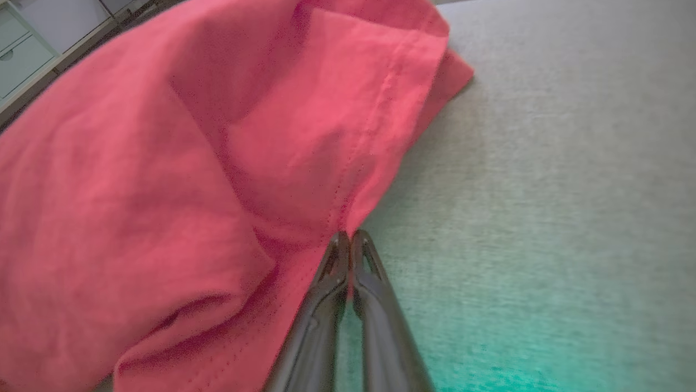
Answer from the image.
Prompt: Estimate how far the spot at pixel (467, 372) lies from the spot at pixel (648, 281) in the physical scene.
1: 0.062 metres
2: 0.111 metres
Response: 1

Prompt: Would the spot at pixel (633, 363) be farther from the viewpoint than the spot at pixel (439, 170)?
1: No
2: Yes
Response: 1

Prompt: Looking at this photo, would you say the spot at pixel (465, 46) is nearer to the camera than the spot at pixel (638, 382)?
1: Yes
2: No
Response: 2

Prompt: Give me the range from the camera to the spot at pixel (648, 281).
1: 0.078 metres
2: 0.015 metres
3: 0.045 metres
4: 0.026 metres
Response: 1

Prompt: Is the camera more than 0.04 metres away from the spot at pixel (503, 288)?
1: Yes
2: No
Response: 1

